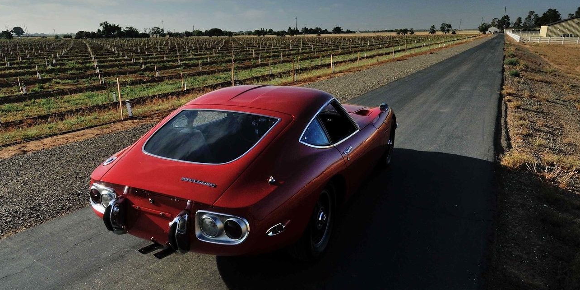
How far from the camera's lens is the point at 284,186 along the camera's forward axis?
289 cm

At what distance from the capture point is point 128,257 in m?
3.55

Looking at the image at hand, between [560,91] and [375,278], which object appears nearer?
[375,278]

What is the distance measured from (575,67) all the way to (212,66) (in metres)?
29.9

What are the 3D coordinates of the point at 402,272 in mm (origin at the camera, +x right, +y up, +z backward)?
(1031, -1172, -3372)

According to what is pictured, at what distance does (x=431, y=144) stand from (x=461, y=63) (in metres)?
22.0

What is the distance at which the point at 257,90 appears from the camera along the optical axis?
13.7 ft

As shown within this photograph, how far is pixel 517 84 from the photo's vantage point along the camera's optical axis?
16303mm

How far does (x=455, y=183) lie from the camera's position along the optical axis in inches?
213

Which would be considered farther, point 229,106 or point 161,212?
point 229,106

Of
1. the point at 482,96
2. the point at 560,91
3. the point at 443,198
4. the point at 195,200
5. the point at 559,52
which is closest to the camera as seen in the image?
the point at 195,200

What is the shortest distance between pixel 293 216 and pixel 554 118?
33.6 feet

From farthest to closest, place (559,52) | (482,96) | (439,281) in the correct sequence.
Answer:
(559,52) > (482,96) > (439,281)

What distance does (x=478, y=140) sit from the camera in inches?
303

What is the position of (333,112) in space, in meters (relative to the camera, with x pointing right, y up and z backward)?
(0.51, 0.38, -4.33)

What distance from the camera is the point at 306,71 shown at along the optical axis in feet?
81.9

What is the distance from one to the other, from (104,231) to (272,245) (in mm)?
2319

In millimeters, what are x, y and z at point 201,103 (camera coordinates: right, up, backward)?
(-945, 436, -3900)

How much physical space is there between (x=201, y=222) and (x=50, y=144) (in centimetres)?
728

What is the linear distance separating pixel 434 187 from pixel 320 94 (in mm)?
2349

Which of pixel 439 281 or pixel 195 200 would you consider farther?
pixel 439 281

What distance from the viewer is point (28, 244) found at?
12.4 feet

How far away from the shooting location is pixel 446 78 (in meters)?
18.4
